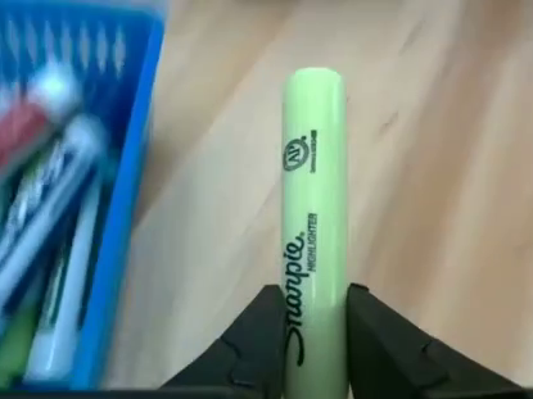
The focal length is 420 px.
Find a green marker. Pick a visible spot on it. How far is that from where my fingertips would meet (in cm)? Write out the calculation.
Where the fingertips would meet: at (316, 307), depth ~ 11.0 cm
Green marker: at (314, 237), depth ~ 10.0 cm
Ahead = object depth - fingertip depth = 10.0 - 11.0 = -1.0 cm
Right of the fingertips ~ -0.1 cm
Down from the fingertips ~ -1.8 cm
Total distance = sqrt(ahead**2 + right**2 + down**2) = sqrt((-1.0)**2 + (-0.1)**2 + (-1.8)**2) = 2.1 cm
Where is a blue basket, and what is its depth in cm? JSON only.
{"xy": [5, 33], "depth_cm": 15.9}
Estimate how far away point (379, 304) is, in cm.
9.2
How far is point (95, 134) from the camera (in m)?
0.154
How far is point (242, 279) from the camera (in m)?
0.171
